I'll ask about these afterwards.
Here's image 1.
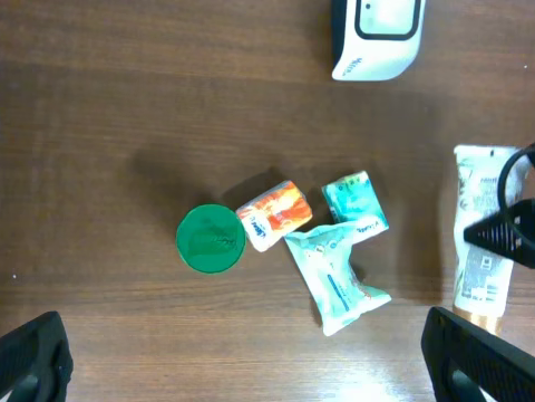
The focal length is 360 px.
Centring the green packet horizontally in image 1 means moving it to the left.
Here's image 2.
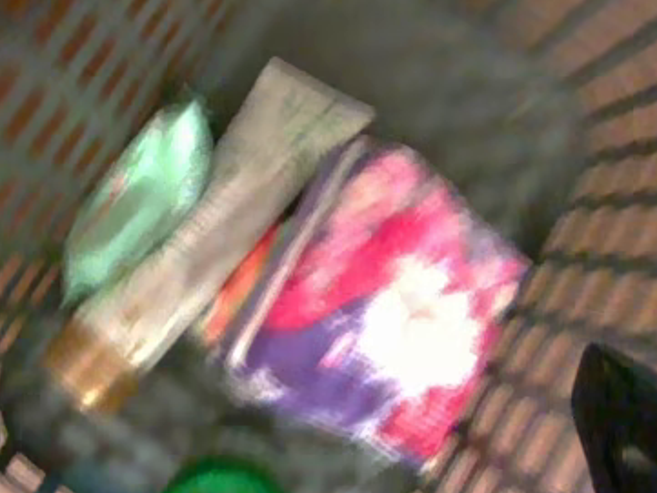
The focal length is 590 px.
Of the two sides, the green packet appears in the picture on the left.
